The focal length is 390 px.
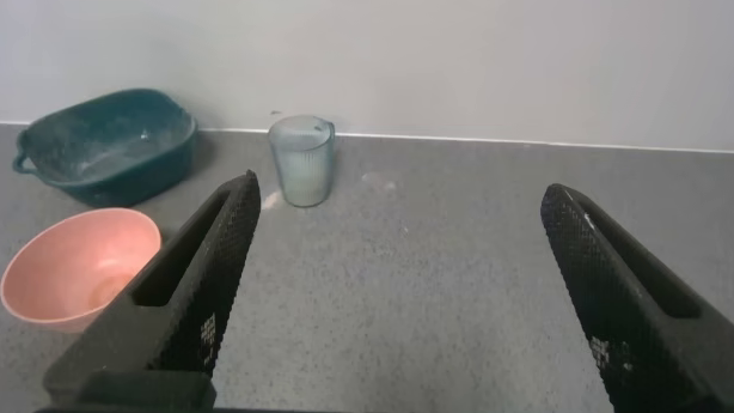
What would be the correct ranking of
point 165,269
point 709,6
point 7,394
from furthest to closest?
1. point 709,6
2. point 7,394
3. point 165,269

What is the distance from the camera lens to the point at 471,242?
533 millimetres

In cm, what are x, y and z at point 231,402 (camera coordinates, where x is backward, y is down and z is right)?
(-37.4, 19.1, -13.2)

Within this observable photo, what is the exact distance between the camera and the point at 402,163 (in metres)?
0.648

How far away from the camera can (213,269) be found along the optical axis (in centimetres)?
8.7

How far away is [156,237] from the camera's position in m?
0.431

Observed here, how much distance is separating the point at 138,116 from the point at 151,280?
0.647 meters

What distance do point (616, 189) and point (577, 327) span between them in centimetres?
29.0

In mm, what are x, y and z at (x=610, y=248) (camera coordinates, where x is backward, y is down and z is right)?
(-91, 10, 58)

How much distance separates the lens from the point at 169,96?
0.656 meters

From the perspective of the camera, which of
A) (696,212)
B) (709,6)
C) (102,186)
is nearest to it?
(102,186)

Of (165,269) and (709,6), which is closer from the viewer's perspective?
(165,269)

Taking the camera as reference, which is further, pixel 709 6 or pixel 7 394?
pixel 709 6

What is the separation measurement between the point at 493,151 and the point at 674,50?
0.300 meters

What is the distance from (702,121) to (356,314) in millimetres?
689

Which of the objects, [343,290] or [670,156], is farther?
[670,156]

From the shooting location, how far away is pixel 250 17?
1.864 ft

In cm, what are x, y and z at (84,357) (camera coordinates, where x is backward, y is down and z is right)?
(-6.5, 2.5, -4.8)

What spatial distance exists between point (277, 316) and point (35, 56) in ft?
1.932

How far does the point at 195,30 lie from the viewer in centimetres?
58.2

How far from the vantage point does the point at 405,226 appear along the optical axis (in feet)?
1.801

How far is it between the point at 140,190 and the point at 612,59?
2.387 ft

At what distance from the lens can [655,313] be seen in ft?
0.248
